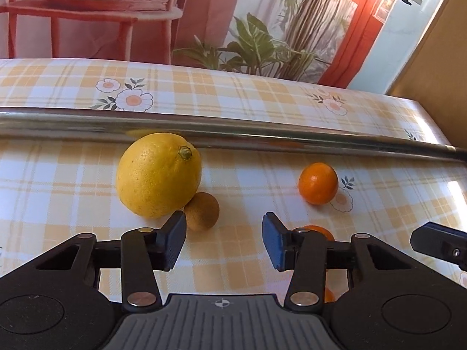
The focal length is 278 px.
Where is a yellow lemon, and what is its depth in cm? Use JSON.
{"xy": [158, 175], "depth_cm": 15.6}
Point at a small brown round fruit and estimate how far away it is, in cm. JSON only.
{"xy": [201, 211], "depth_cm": 18.4}
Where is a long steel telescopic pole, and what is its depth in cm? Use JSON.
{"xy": [191, 127], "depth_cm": 23.1}
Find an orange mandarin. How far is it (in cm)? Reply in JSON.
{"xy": [318, 184], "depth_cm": 22.2}
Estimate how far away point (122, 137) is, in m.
0.219
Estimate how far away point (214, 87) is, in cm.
32.4
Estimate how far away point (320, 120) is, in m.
0.334
